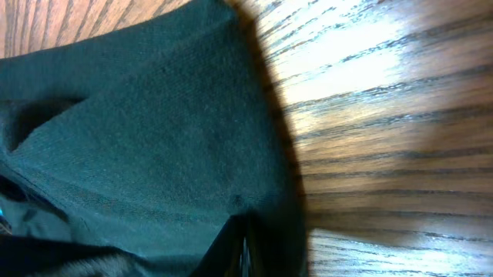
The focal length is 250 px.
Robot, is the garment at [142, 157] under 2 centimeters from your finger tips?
nope
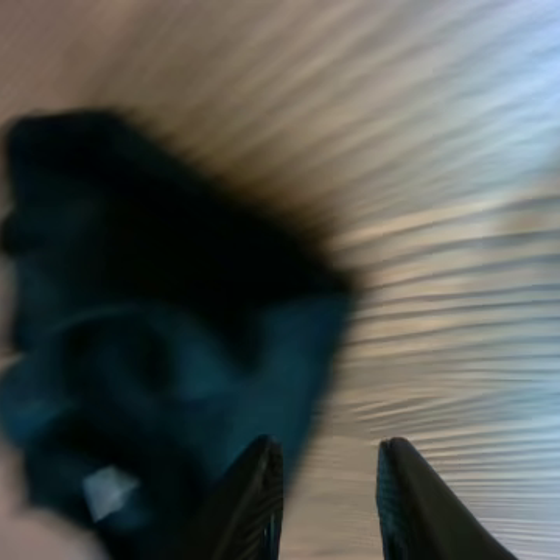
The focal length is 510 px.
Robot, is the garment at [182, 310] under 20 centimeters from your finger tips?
yep
